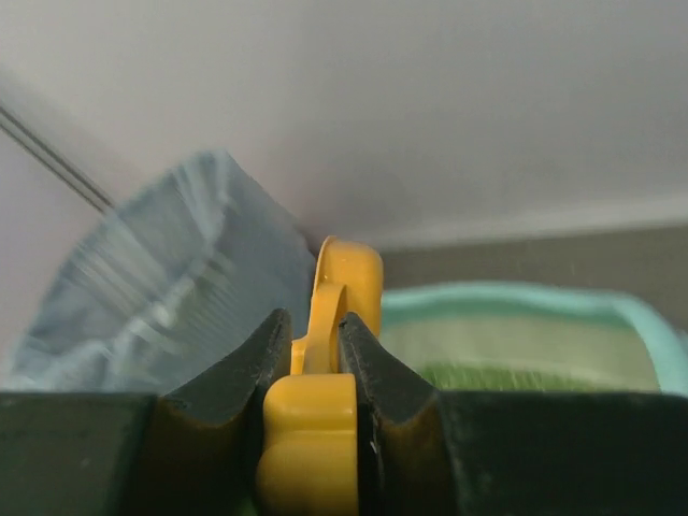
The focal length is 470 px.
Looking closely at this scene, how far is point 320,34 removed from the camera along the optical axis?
0.490 m

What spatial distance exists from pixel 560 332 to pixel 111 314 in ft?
1.514

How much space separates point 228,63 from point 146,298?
0.297m

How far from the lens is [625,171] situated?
516 mm

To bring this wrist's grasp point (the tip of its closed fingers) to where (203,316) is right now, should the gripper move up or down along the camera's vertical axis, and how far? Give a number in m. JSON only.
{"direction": "down", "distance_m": 0.025}

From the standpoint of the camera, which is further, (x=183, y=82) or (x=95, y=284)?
(x=183, y=82)

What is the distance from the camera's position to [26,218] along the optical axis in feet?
2.566

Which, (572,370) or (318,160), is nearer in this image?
(572,370)

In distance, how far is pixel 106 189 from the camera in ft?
2.821

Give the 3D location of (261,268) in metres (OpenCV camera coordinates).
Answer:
(-0.072, 0.009, 0.404)

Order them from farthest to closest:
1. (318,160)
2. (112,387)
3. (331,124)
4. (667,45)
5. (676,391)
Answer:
(318,160) > (331,124) > (667,45) > (112,387) > (676,391)

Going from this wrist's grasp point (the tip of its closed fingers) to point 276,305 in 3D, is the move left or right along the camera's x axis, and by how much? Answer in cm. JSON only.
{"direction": "left", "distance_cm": 5.0}

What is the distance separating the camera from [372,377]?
0.090 m

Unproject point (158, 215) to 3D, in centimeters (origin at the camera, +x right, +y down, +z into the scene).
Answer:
(-21.5, -4.9, 52.8)

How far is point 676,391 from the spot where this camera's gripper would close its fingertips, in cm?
23.2

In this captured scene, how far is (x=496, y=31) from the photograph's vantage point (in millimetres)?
439

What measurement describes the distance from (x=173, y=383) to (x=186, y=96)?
41.6 cm

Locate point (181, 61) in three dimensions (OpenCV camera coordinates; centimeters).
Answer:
(-20.4, -24.5, 57.2)

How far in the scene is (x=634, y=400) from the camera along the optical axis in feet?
0.115

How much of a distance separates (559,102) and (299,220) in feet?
1.372

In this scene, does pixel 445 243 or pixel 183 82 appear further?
pixel 445 243

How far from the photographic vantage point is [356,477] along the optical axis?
7.4 centimetres

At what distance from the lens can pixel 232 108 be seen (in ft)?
1.997

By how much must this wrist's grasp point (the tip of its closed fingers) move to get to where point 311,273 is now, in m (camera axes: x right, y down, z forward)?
(-0.026, -0.003, 0.349)

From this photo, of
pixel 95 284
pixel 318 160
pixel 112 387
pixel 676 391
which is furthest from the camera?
pixel 318 160

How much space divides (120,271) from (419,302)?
349mm

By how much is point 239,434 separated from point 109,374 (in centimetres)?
30.8
